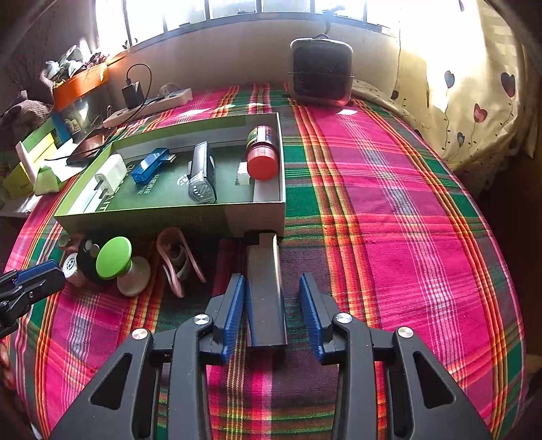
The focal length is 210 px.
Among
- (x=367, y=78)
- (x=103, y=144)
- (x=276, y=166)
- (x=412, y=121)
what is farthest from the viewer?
(x=367, y=78)

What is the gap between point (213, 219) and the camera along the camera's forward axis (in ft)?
0.440

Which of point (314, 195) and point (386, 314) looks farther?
point (314, 195)

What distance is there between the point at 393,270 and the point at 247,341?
0.109 metres

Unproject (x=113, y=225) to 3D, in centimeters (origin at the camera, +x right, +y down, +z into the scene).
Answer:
(-13.0, -0.2, 13.9)

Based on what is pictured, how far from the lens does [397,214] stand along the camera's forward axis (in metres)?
0.161

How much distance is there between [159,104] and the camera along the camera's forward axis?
37.5 centimetres

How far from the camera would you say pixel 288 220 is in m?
0.161

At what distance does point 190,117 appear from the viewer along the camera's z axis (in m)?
0.320

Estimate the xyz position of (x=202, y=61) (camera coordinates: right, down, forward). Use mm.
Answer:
(-188, -463, 422)

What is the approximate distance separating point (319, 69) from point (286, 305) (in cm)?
36.2

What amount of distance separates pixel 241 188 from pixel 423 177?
0.212 metres

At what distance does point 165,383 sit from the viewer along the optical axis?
0.282ft

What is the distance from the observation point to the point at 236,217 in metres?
0.132

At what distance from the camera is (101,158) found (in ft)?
0.666

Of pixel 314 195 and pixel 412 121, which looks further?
pixel 412 121

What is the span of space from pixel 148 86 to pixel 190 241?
63.4 cm

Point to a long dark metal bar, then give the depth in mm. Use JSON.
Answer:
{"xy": [266, 290], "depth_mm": 113}
